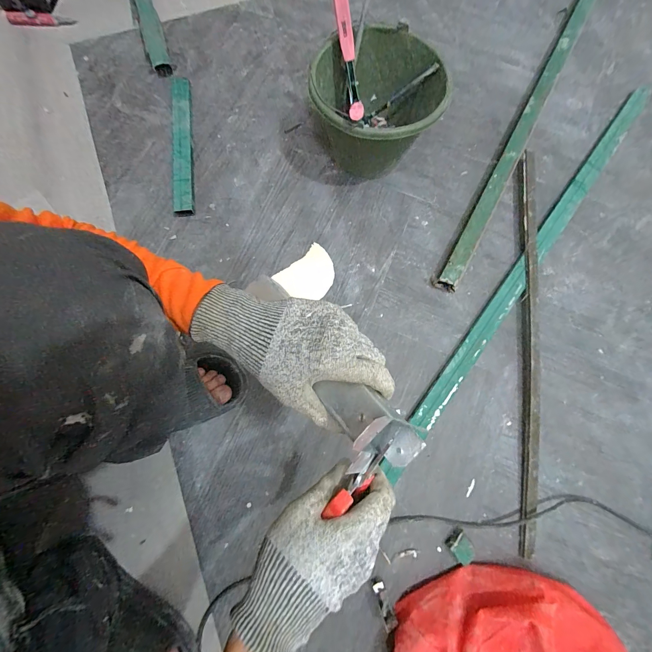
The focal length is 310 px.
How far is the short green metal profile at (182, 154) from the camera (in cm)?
69.7
